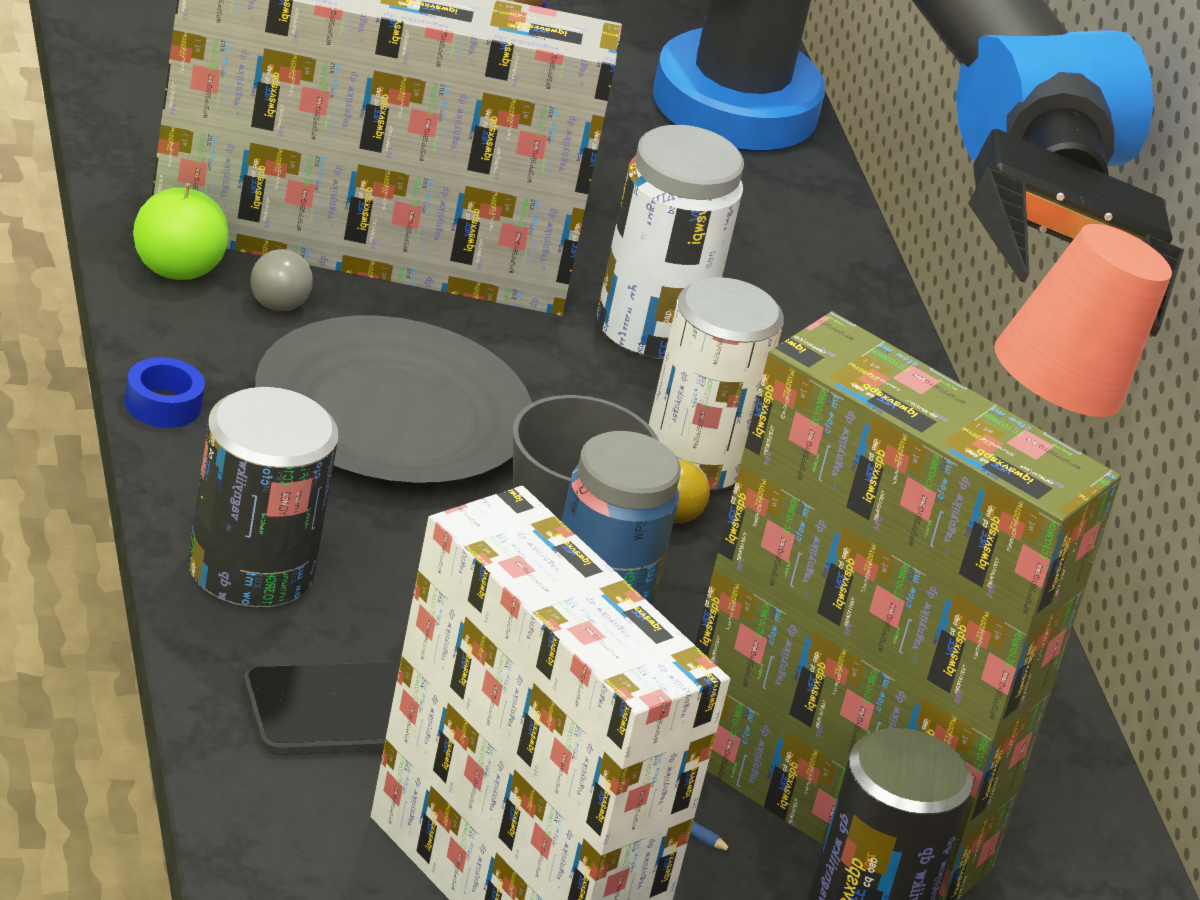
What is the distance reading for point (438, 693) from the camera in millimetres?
1952

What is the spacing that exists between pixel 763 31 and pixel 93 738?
823 mm

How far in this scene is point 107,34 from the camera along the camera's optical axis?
2648mm

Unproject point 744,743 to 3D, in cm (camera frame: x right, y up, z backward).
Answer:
(8.1, -16.4, -209.1)

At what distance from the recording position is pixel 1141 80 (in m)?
2.531

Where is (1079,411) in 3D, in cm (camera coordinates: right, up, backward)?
(28.9, 2.3, -225.6)

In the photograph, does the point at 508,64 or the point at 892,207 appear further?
the point at 892,207

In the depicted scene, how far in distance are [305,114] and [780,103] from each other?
423mm

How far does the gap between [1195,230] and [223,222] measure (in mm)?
662

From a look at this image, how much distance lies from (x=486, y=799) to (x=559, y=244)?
58.3 cm

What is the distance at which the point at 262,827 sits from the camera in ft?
6.611

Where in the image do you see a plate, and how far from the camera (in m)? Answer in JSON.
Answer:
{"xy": [402, 395], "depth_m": 2.352}

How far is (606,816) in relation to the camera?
1.860 m

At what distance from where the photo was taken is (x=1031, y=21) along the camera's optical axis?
253.7 centimetres

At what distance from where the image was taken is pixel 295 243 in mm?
2448

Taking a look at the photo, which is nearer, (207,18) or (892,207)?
(207,18)

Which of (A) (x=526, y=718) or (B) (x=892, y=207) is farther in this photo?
(B) (x=892, y=207)

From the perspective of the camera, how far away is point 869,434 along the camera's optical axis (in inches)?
76.73
